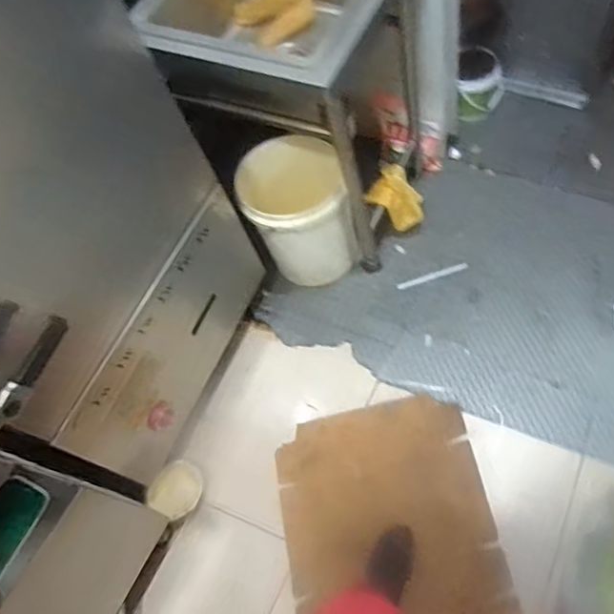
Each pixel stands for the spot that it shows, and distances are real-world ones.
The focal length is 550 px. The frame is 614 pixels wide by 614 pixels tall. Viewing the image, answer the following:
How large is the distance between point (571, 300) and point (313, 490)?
919 mm

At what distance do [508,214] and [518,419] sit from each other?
2.265 feet

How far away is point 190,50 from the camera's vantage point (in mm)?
1116

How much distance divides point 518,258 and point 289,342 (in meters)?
0.75

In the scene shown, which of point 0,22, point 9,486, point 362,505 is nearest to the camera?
point 9,486

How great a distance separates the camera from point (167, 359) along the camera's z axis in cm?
136.0

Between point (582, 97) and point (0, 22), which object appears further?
point (582, 97)

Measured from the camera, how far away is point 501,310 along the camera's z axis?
5.141 ft

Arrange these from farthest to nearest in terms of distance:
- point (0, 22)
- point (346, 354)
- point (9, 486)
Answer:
1. point (346, 354)
2. point (0, 22)
3. point (9, 486)

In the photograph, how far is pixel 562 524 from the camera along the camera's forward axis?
1.29 metres

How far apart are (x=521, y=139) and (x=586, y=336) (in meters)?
0.78

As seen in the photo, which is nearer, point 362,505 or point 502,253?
point 362,505

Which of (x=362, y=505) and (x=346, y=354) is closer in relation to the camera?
(x=362, y=505)

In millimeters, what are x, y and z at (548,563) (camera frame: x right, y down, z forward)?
(596, 635, 1268)

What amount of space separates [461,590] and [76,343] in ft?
3.41

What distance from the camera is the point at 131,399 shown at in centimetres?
127.0

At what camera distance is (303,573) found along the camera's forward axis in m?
1.39

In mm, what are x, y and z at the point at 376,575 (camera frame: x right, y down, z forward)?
(161, 600, 1222)

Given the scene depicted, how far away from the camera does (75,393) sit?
3.732 ft

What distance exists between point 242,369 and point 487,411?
2.293ft

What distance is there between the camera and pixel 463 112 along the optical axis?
1.89 m

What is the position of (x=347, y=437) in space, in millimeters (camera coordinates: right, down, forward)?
(121, 356, 1510)

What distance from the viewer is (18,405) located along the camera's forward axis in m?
0.95
